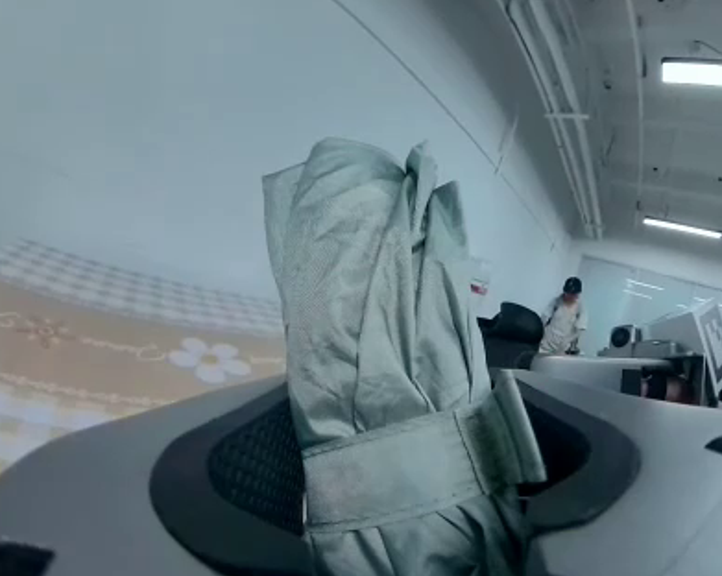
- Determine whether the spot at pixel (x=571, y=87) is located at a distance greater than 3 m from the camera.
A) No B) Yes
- A
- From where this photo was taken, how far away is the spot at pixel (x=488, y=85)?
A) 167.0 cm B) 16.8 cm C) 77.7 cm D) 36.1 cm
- A
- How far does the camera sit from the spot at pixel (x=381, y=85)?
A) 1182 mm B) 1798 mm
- A
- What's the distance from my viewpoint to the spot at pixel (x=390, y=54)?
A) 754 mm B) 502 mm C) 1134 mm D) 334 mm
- C
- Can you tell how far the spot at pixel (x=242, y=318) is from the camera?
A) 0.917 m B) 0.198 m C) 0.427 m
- A
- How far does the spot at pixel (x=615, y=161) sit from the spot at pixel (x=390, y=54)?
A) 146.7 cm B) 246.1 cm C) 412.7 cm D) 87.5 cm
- C
